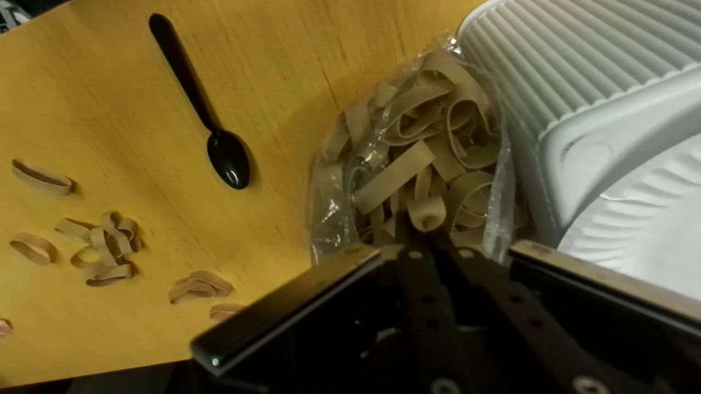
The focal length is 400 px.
**Question:** I want to know how far the spot at 519,32 is from the camera.
Options: 23.9 cm | 12.0 cm
**Answer:** 23.9 cm

**Question:** depth check: the spot at 653,126 vs the spot at 259,195, which is farther
Options: the spot at 259,195 | the spot at 653,126
**Answer:** the spot at 259,195

**Question:** how far the spot at 469,208 from the spot at 259,195
Options: 71.9 cm | 24.5 cm | 42.0 cm
**Answer:** 24.5 cm

**Question:** Depth to the spot at 155,197, please.
Options: 42.0 cm | 10.9 cm | 21.4 cm
**Answer:** 42.0 cm

**Question:** Which is the far one, the spot at 615,292 or the spot at 469,208?
Options: the spot at 469,208 | the spot at 615,292
**Answer:** the spot at 469,208

**Question:** How much distance separates the camera from the spot at 133,139?
Options: 18.7 cm | 38.0 cm
**Answer:** 38.0 cm

**Question:** Tell me the distance between the spot at 653,126 and the spot at 519,32.
Options: 17.3 cm | 10.8 cm | 6.7 cm | 4.2 cm
**Answer:** 10.8 cm

